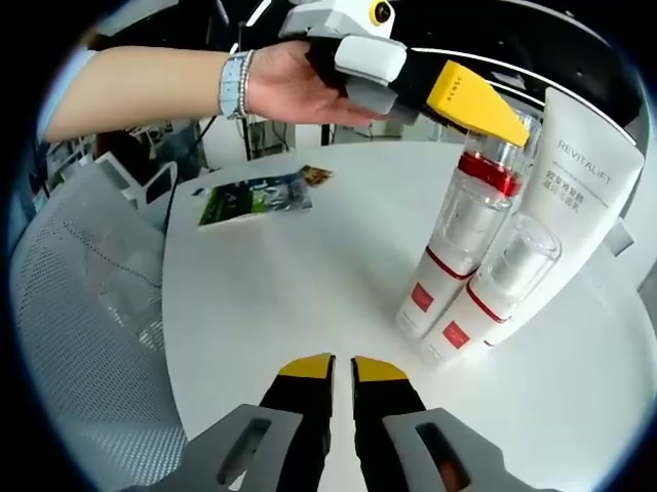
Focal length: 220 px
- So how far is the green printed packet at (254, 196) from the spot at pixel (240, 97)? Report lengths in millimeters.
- 172 mm
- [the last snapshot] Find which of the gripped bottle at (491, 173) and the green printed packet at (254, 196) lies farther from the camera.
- It's the green printed packet.
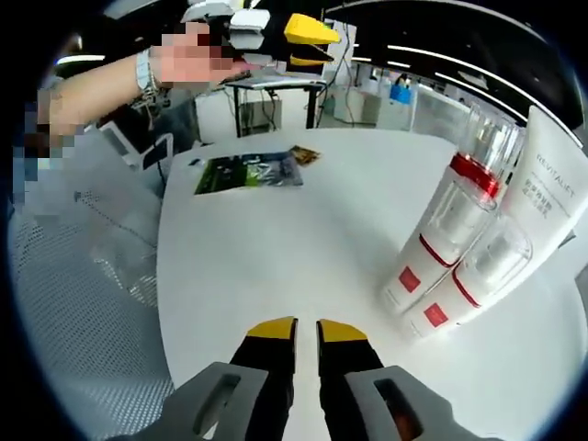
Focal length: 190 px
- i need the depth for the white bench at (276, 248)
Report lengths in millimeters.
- The camera is 188 mm from the white bench at (276, 248).
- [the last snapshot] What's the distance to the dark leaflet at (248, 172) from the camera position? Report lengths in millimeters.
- Roughly 280 mm from the viewpoint.
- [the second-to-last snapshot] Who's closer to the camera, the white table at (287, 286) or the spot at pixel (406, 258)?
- I'd say the white table at (287, 286).
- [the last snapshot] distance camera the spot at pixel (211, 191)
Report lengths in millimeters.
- 244 mm.
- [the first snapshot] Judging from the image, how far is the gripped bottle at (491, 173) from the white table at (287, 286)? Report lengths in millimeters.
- Around 171 mm, point to point.
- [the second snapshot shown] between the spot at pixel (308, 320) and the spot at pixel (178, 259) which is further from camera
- Farther: the spot at pixel (178, 259)
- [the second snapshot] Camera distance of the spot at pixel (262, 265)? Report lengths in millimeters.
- About 173 mm from the camera.
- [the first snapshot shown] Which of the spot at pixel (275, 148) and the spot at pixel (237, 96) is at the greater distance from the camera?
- The spot at pixel (275, 148) is further away.
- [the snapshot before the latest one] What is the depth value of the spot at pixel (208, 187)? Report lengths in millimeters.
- 317 mm or so.
